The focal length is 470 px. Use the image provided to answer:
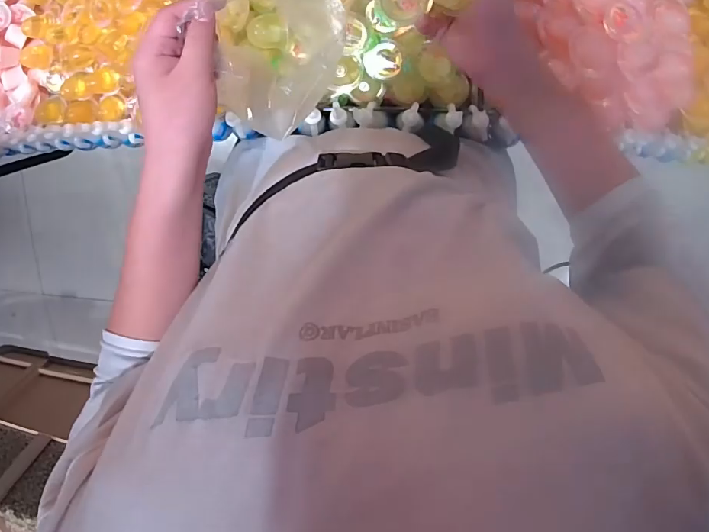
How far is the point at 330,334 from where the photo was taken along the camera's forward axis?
0.262 meters

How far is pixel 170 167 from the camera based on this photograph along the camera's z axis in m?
0.321

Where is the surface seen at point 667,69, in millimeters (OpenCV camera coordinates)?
(402, -239, 458)

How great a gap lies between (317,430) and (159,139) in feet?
0.757

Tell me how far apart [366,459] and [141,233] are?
0.820 feet

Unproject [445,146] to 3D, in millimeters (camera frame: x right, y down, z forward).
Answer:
(92, -119, 453)

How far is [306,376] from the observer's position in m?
0.239

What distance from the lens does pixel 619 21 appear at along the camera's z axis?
40.8 centimetres

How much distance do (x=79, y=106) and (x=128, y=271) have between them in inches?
13.01

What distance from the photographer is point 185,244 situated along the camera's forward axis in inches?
14.13

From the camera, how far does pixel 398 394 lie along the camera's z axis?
0.229 m

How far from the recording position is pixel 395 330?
0.263m

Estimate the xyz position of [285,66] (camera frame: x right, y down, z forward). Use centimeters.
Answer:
(-8.0, -23.7, 52.0)

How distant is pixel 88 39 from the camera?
486 millimetres

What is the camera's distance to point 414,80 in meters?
0.558
